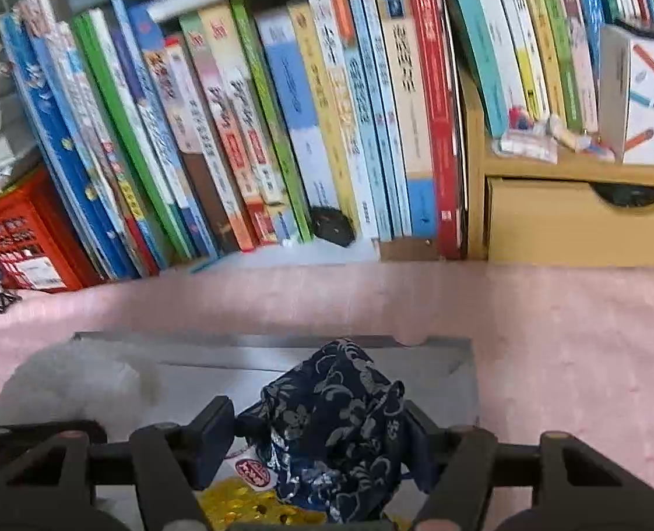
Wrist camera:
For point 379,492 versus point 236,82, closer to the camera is point 379,492.
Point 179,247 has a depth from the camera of 0.414 m.
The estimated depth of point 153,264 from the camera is 0.409 m.
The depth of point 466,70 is 0.291 m.
